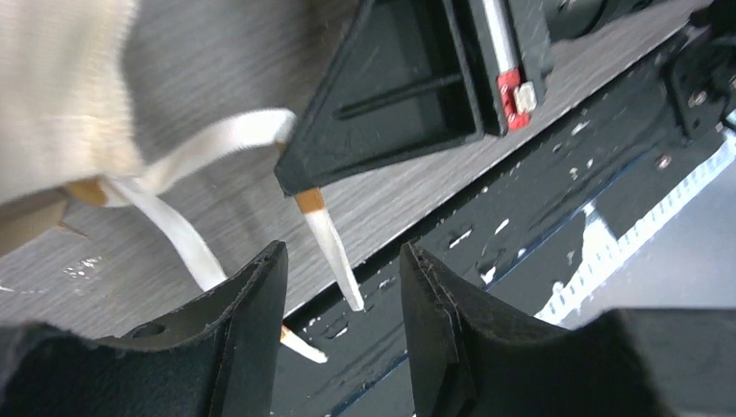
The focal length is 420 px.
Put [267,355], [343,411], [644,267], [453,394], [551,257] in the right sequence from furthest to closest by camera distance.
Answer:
[644,267]
[551,257]
[343,411]
[267,355]
[453,394]

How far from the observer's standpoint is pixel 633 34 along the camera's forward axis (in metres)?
0.310

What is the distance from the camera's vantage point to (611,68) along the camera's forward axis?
306 mm

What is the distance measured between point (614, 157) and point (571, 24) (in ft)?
0.663

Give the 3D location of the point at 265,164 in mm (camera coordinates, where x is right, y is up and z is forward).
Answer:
(-54, 23, 219)

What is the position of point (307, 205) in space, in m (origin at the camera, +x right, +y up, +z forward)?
(-0.025, 0.001, 0.170)

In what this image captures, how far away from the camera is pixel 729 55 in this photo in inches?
13.34

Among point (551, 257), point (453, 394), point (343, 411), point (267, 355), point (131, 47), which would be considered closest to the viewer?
point (453, 394)

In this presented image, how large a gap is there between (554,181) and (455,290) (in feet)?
0.772

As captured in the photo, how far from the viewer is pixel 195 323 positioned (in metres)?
0.078

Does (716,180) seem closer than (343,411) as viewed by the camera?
No

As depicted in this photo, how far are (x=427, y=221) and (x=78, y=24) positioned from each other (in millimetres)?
211

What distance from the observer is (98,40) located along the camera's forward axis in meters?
0.091

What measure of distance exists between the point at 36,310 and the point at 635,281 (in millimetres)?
409

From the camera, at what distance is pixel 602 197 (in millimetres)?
317

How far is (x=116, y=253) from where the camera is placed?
0.197m

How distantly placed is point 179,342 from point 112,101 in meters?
0.070

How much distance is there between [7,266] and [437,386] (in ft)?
0.653

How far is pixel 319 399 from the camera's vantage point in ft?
0.820

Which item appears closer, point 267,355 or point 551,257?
point 267,355

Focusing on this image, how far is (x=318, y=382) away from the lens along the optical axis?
0.248 metres

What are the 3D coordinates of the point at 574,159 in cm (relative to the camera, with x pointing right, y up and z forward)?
(15.0, 3.6, 30.4)

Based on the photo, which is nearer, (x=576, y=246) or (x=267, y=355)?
(x=267, y=355)
